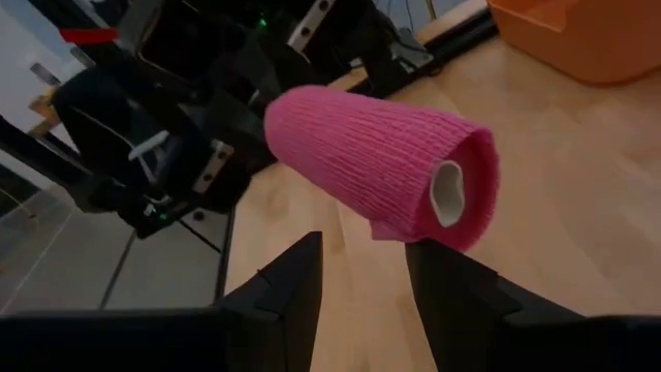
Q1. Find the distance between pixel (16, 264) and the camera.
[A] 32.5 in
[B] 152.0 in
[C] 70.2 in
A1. B

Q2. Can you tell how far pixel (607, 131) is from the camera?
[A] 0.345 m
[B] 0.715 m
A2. A

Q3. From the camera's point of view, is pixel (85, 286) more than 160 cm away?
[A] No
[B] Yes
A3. B

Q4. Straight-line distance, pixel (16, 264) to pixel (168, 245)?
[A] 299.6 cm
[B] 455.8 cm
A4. A

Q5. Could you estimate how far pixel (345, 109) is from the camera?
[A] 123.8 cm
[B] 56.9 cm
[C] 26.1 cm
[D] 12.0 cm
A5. D

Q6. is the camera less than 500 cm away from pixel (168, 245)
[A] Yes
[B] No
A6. A

